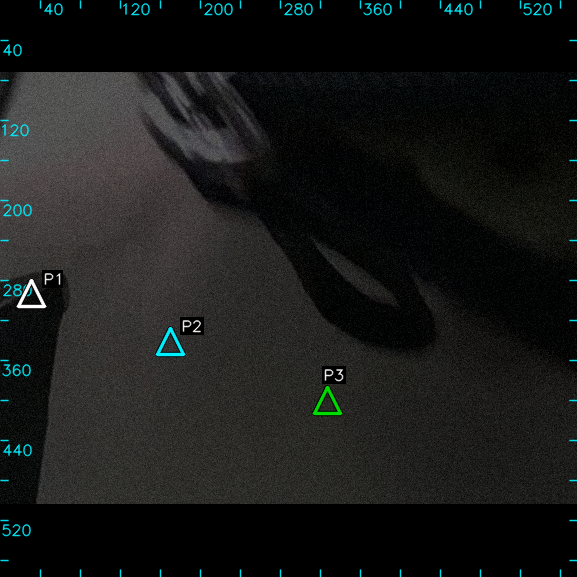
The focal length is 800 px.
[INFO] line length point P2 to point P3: 38 mm
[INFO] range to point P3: 129 mm
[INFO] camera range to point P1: 87 mm
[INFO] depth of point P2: 153 mm
